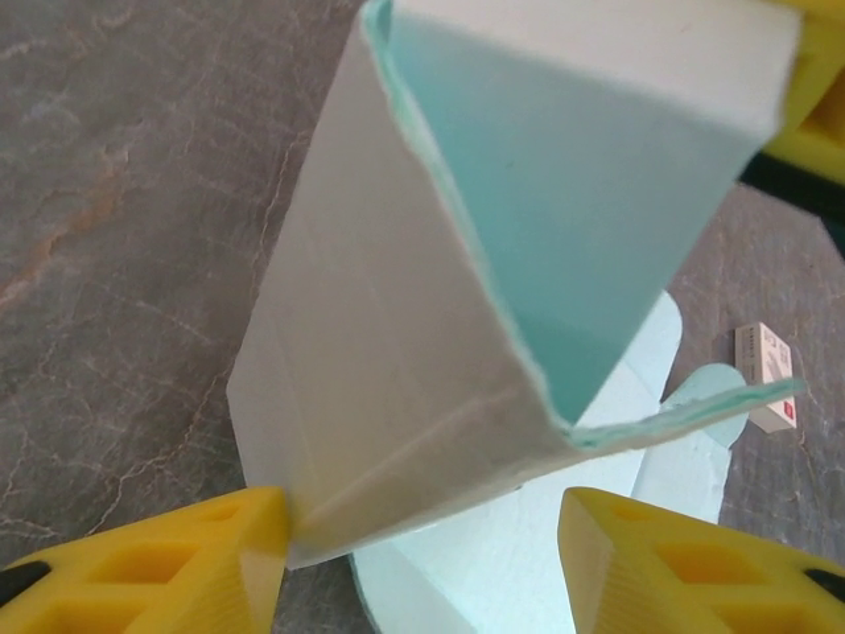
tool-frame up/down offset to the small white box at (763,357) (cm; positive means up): -7.2
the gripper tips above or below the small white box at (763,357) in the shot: below
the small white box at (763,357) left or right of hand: right
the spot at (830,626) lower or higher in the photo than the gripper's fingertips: lower
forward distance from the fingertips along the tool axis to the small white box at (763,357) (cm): 18.2
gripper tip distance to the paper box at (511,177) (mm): 65
